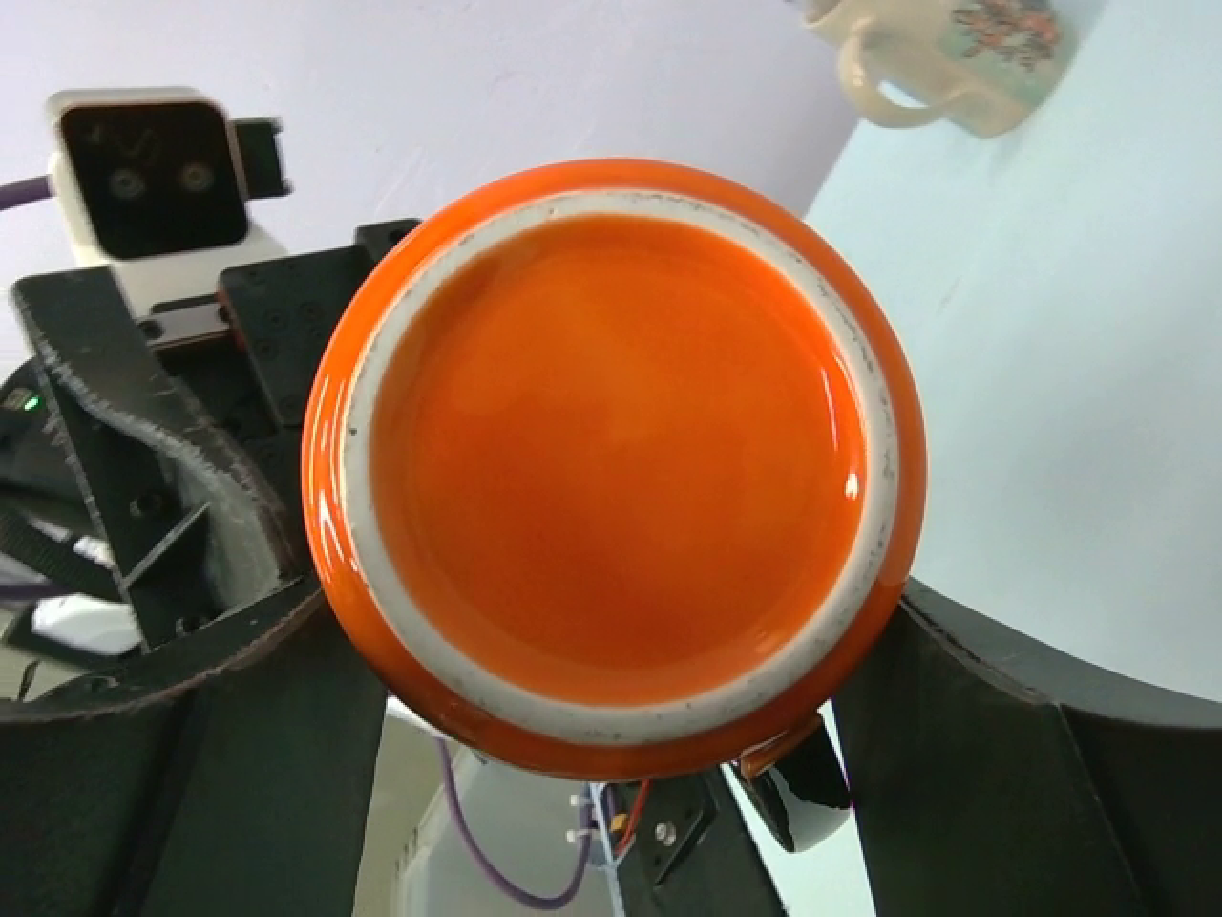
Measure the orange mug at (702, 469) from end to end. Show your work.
Actual span ≈ 8.0 cm
Opposite edges: (304, 469), (925, 469)
Span in pixels = 925 − 304 = 621 px
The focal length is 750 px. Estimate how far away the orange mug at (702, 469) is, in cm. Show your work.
Distance = focal length × actual span / span in pixels = 750 × 8.0 / 621 = 9.7 cm
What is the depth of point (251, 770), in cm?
8.4
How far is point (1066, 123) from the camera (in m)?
0.412
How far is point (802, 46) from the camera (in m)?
0.664
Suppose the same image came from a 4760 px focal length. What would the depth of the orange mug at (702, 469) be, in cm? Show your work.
Distance = focal length × actual span / span in pixels = 4760 × 8.0 / 621 = 61.3 cm
